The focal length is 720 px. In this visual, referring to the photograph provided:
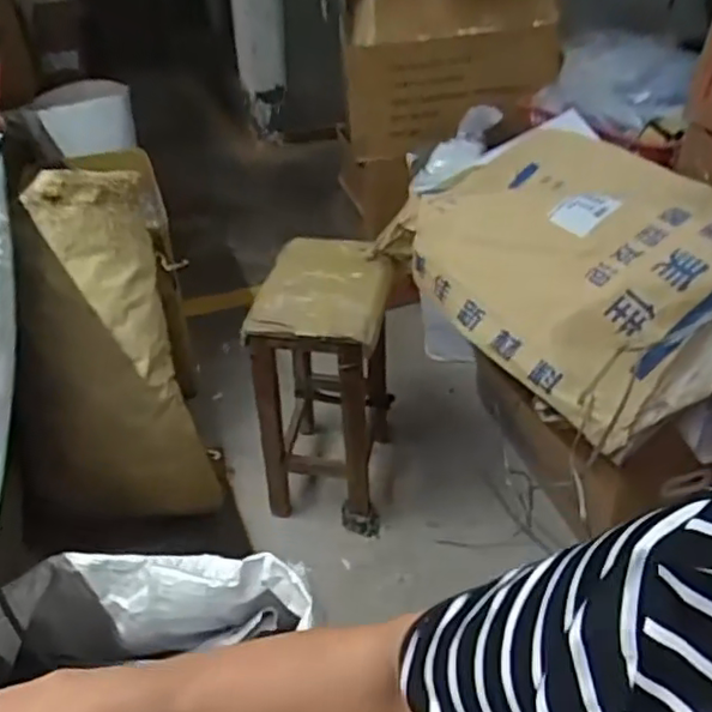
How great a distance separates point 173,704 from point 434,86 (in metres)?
2.062

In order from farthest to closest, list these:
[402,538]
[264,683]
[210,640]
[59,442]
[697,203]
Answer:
[402,538] > [59,442] > [697,203] > [210,640] > [264,683]

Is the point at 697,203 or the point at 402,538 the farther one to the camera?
the point at 402,538

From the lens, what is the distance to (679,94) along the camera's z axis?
186.3 cm

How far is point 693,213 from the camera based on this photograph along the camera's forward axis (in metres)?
1.214

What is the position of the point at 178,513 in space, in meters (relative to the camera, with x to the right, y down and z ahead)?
(-0.400, 0.354, 1.581)

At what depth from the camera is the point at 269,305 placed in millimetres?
1339

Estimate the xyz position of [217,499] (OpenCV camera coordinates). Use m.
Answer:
(-0.322, 0.333, 1.643)

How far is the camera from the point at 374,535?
1.549m

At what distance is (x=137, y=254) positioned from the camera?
1.487 m

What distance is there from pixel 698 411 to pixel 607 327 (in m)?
0.181

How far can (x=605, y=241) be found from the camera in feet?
3.973

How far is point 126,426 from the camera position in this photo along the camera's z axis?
145.3cm

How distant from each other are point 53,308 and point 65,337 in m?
0.059

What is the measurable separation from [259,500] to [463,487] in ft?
1.868

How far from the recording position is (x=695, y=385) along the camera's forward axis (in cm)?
105.6

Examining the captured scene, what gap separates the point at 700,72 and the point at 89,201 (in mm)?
1214

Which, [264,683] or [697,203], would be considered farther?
[697,203]

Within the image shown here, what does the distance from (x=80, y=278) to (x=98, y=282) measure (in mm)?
35

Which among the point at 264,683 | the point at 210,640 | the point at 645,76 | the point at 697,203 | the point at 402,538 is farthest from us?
the point at 645,76

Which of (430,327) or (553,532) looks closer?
(553,532)

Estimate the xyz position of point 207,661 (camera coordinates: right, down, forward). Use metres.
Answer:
(-0.081, 0.166, 0.380)

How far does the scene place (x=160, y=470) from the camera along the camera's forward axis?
1526 millimetres
